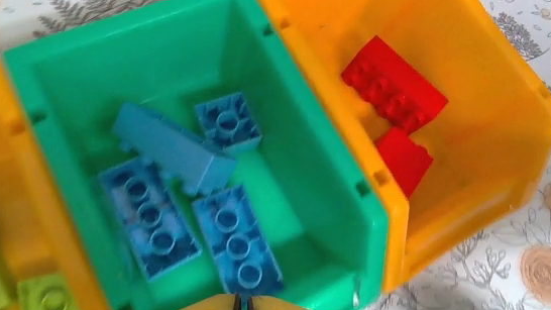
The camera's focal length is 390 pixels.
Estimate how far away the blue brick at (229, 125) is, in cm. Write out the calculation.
Real size ≈ 3.5 cm
Endpoints: (216, 99), (242, 152)
Size in the image = √((242 − 216)² + (152 − 99)²) = 59 px
Distance from the camera = focal length × real size / size in the image = 390 × 3.5 / 59 = 23.1 cm
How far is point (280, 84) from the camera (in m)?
0.191
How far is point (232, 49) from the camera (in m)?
0.228
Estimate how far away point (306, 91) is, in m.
0.186
